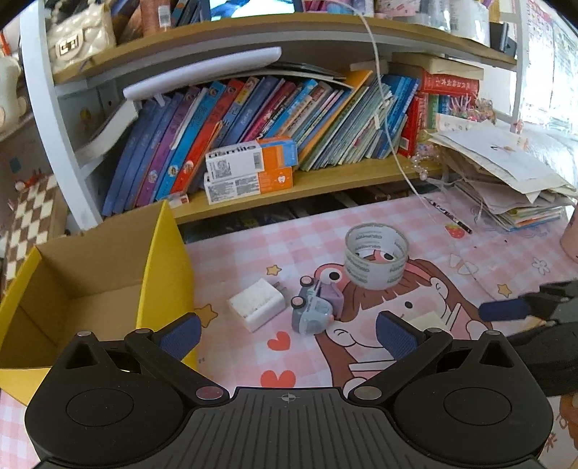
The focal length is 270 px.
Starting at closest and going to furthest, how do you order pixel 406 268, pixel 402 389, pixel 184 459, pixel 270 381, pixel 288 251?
1. pixel 184 459
2. pixel 402 389
3. pixel 270 381
4. pixel 406 268
5. pixel 288 251

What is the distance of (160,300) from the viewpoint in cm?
20.7

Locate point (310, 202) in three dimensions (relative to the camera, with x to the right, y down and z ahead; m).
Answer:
(0.048, -0.109, 0.616)

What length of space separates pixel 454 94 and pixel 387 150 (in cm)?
25.0

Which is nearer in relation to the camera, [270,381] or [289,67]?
[270,381]

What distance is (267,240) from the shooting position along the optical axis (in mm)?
410

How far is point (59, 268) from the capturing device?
29.1 centimetres

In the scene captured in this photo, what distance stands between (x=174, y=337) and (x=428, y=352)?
10.3 centimetres

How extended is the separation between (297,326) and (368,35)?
519 millimetres

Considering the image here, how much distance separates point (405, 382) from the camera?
6.2 centimetres

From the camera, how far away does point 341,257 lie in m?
0.366

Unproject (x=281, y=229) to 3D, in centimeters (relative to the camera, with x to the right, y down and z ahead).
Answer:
(-1.4, -3.0, 42.5)

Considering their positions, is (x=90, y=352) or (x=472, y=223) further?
(x=472, y=223)

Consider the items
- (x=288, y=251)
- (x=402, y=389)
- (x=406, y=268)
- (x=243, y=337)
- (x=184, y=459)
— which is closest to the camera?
(x=184, y=459)

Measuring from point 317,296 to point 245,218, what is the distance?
0.334 m

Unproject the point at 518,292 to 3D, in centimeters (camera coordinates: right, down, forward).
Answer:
(32.3, 6.0, 27.6)

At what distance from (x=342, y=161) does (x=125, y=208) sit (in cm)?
43.3

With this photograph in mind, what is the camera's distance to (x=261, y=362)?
0.838 ft

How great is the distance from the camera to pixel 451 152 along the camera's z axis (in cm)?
46.3

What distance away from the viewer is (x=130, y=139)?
0.372 m

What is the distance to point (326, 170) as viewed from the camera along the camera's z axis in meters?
0.495

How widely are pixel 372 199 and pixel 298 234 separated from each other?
26.2 cm

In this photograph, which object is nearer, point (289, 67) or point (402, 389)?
point (402, 389)
